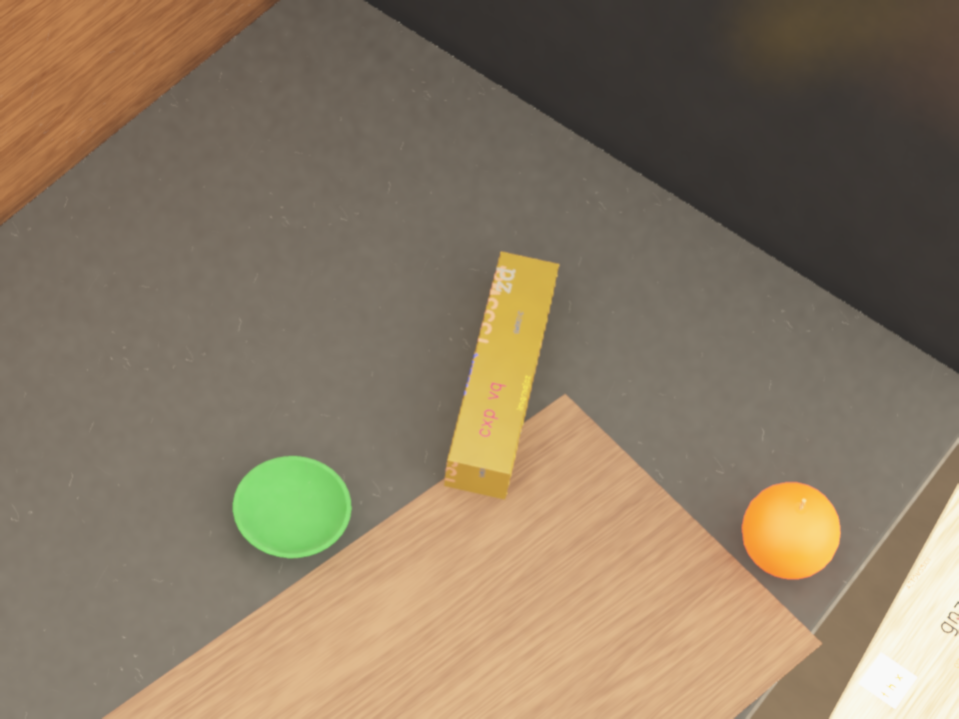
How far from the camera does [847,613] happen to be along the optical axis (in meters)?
1.83

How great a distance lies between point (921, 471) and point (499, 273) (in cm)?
34.3

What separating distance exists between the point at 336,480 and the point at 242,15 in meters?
0.47

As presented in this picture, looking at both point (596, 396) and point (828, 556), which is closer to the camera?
point (828, 556)

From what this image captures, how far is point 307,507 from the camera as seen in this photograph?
138.6 cm

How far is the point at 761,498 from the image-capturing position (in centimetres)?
136.8

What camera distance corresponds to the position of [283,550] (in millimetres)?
1359

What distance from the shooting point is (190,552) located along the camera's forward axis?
4.468ft

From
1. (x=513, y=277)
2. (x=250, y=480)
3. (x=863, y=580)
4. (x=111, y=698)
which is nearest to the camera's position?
(x=111, y=698)

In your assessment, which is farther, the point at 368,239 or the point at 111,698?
the point at 368,239

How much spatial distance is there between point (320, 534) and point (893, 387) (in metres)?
0.45

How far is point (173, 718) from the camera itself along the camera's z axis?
1.29 meters

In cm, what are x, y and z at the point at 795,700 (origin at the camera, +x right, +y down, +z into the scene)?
(31.8, 34.3, 199.2)

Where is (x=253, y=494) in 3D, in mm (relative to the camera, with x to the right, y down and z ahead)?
(-158, 94, 1381)

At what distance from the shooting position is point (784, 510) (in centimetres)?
135.2

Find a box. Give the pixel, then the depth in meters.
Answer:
(501, 376), 1.423 meters

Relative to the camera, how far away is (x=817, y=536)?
134.8 cm

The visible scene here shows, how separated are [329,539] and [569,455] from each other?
0.629ft
